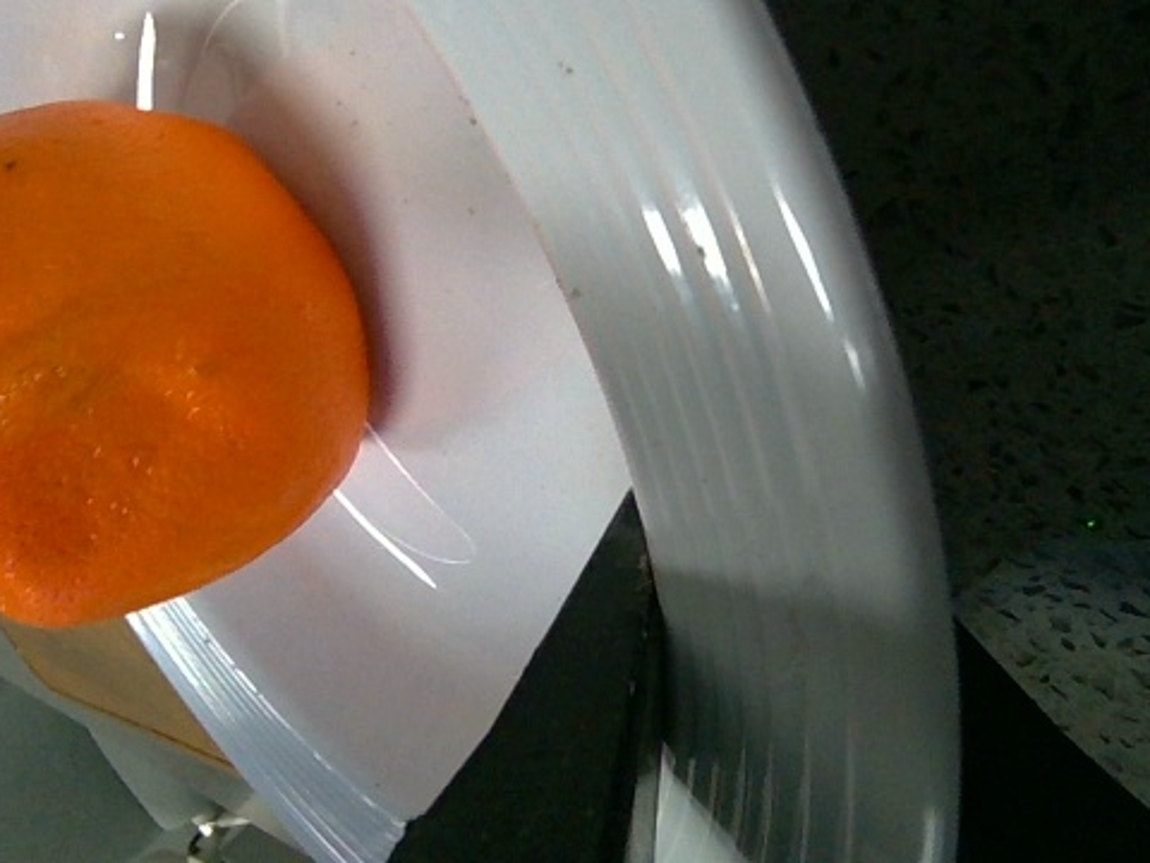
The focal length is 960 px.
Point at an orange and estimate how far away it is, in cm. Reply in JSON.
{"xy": [113, 363], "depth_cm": 11.4}
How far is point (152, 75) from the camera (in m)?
0.152
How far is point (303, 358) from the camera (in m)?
0.131
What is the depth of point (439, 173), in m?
0.122
